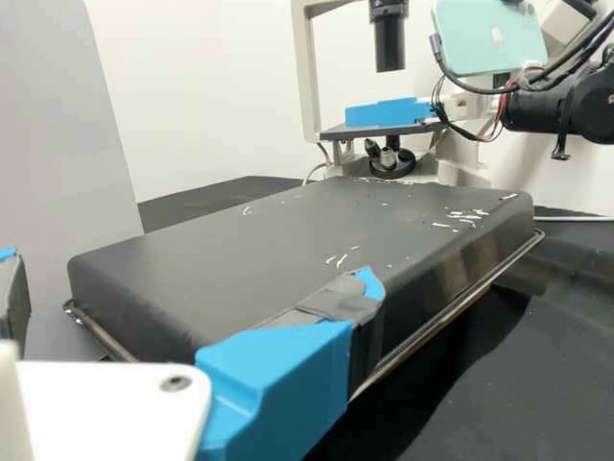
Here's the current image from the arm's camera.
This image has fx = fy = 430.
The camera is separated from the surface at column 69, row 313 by 36 cm.
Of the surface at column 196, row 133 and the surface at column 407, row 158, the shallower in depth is the surface at column 407, row 158.
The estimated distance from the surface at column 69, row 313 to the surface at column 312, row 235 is 21 cm.
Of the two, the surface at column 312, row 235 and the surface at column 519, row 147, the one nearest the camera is the surface at column 312, row 235.
